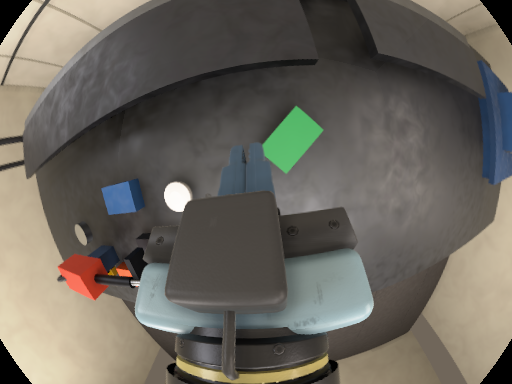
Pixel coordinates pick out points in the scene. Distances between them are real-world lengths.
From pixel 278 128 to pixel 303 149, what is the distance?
7.0 centimetres

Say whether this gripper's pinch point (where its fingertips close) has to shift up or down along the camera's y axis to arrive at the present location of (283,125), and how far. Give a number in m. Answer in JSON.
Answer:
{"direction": "up", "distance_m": 0.111}

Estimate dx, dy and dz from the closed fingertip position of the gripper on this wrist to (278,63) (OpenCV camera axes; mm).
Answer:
(49, -213, 119)

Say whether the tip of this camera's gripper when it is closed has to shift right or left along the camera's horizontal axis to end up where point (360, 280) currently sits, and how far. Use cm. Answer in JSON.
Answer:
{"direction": "right", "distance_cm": 4.2}

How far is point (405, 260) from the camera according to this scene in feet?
1.62

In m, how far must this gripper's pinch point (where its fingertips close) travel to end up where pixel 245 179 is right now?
0.05

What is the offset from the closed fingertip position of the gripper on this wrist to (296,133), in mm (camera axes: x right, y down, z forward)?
(93, -95, 206)

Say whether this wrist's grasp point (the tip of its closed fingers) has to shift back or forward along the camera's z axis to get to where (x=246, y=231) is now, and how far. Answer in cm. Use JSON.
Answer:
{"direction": "back", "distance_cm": 10.9}

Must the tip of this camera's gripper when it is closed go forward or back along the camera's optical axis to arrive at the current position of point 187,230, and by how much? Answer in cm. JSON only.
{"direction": "back", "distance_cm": 10.6}

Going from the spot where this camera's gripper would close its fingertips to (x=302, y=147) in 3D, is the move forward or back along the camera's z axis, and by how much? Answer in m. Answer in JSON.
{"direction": "forward", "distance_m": 0.213}

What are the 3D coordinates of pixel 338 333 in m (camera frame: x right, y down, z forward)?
(1.194, 2.049, 1.800)

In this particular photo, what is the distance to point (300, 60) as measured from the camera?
0.864 ft

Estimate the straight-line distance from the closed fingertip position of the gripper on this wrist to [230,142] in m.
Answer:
0.29

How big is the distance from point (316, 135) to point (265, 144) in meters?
0.11

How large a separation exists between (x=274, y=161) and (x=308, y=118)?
0.400ft

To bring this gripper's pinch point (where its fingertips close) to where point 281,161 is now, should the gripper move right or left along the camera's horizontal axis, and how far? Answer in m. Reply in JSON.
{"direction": "right", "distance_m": 0.061}

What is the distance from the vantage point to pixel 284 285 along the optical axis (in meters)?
0.04

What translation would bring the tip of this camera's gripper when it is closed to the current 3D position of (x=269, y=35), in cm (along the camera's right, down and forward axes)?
(3.2, -26.9, 9.2)

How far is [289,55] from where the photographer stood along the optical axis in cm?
25.7

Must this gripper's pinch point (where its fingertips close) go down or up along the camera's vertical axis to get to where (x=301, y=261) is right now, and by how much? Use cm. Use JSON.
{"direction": "down", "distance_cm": 5.6}
